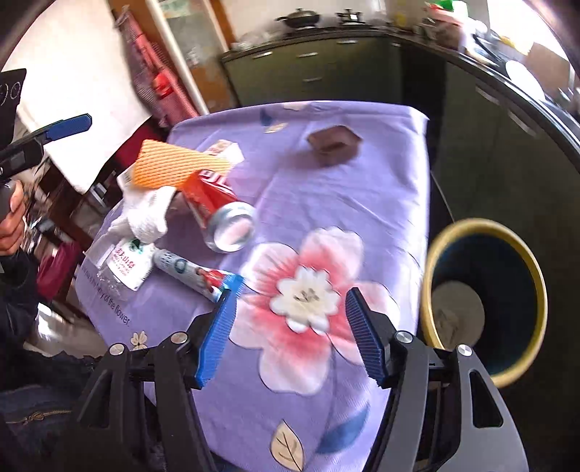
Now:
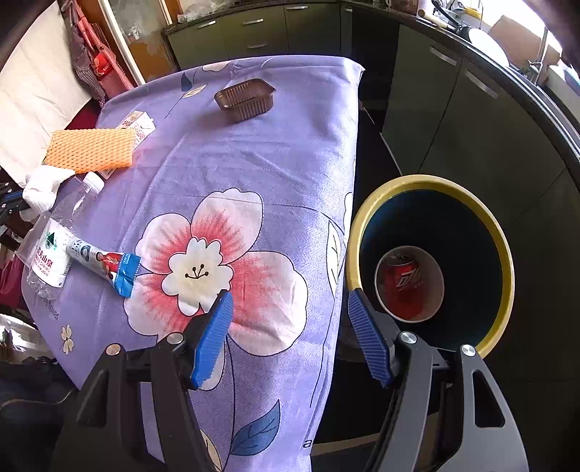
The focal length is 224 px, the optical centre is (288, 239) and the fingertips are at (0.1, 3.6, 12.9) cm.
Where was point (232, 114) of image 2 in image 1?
[325, 159]
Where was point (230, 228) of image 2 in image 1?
[335, 261]
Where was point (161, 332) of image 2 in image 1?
[266, 345]
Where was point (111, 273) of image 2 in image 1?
[212, 288]
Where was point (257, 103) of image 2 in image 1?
[347, 150]
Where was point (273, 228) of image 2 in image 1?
[372, 263]
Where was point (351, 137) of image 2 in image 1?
[424, 187]
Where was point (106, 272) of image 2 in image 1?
[205, 287]
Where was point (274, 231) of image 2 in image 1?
[373, 265]
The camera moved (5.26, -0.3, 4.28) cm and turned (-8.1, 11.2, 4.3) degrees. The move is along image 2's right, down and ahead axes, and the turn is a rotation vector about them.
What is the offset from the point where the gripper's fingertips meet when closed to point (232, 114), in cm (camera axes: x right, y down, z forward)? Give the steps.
Same point in image 1: (325, 159)
Lens distortion: too large to triangulate
Depth by eye ~ 23.2 cm
Right of the camera ~ -6.7 cm
Down from the camera ~ -15.0 cm
From the fingertips = (right, down, depth) - fingertips = (-6.7, -15.0, 23.2) - (0.1, 3.6, 12.9) = (-6.8, -18.6, 10.3) cm
If I closed now, would that point be between the fingertips? no
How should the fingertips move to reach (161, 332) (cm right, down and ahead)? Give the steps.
Same point in image 1: (266, 345)
Lens distortion: too large to triangulate
Depth by eye ~ 14.9 cm
Right of the camera ~ -10.3 cm
Down from the camera ~ 7.5 cm
From the fingertips = (right, down, depth) - fingertips = (-10.3, 7.5, 14.9) - (0.1, 3.6, 12.9) = (-10.4, 3.9, 2.0) cm
If I closed now, would that point be between the fingertips? no
